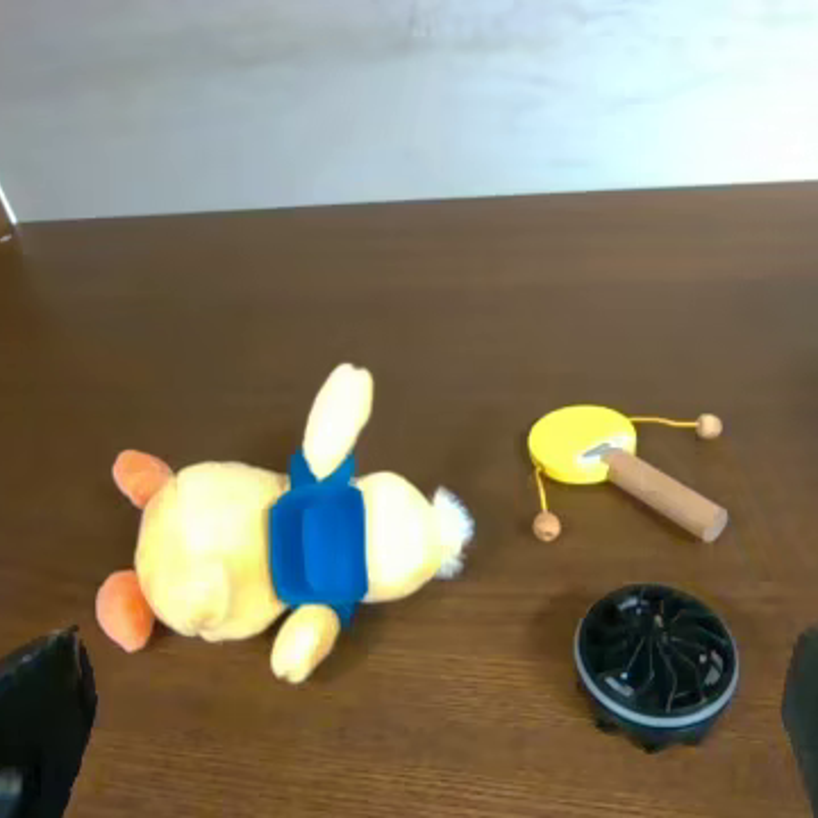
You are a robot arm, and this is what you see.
side shift to align with the yellow disc at <573, 430> = 6.1 cm right
lateral correction for the yellow plush duck at <312, 541> = left
the yellow plush duck at <312, 541> axial distance ahead of gripper = 14.4 cm
forward reach from the gripper tips to the yellow disc at <573, 430> = 23.7 cm
